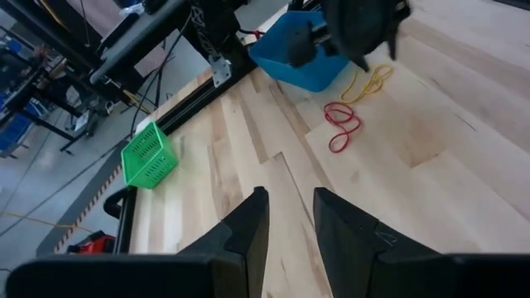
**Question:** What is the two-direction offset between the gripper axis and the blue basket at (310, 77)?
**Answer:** 5.7 cm to the right, then 2.1 cm up

